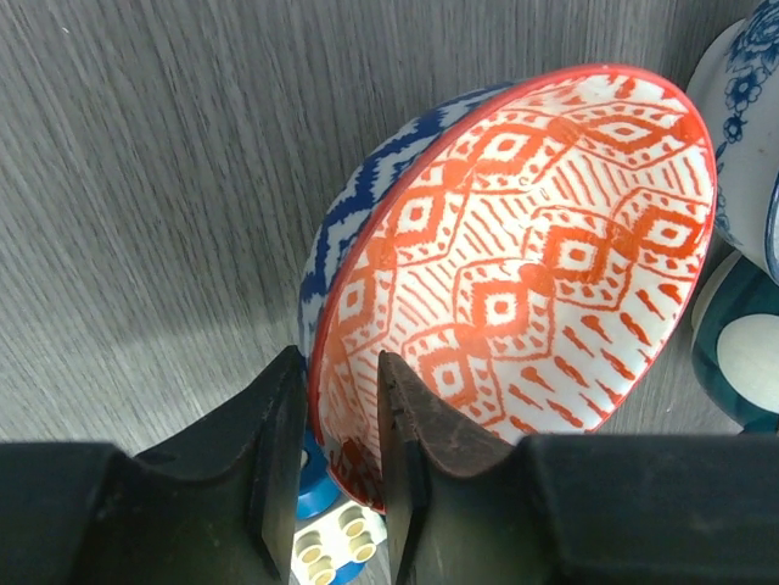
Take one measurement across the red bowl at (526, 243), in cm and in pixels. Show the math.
Physical size ≈ 11.3 cm
Opposite edges: (349, 496), (671, 83)
Size in pixels = sqrt((671 - 349)^2 + (496 - 83)^2) = 524 px
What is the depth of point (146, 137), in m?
0.119
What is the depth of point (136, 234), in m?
0.128
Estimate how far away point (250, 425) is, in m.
0.087
